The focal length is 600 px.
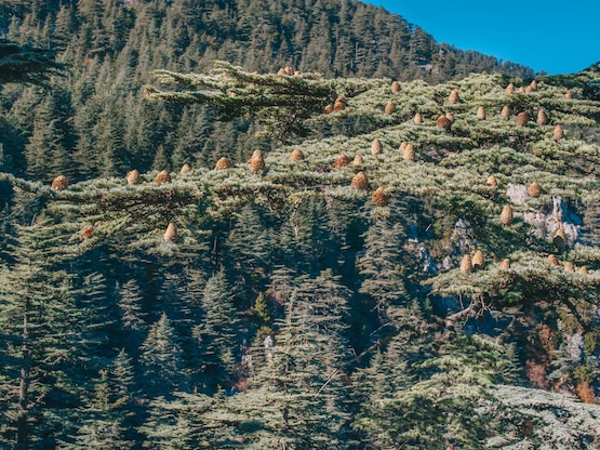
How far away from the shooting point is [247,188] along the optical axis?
588cm

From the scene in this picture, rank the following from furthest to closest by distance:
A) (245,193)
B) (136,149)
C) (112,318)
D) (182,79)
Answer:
(136,149) → (112,318) → (182,79) → (245,193)

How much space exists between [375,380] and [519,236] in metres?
30.8

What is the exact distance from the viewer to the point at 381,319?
191 feet

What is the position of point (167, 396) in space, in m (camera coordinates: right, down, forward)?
(-8.21, 10.58, 36.65)

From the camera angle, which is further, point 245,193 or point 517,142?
point 517,142

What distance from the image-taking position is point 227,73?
7.64m

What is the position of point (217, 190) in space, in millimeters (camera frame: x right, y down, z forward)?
(-811, -336, 5872)

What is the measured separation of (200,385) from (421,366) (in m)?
34.2

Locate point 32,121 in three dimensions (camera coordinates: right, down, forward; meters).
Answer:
(-29.16, -11.28, 64.49)

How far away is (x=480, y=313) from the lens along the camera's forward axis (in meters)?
7.98

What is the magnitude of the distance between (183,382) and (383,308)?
2565 centimetres

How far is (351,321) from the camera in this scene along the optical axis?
5463 cm

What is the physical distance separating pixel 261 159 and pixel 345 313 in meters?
47.8

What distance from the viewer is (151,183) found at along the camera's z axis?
5.79 metres

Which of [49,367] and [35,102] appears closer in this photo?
[49,367]

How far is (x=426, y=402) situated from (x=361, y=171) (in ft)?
18.5

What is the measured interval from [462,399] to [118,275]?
143 feet

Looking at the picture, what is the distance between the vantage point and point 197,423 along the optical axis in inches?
665

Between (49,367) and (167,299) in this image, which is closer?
(49,367)

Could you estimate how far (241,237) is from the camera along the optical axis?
2238 inches

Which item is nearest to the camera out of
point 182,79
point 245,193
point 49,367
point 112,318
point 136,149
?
point 245,193

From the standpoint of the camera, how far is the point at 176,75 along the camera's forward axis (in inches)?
292
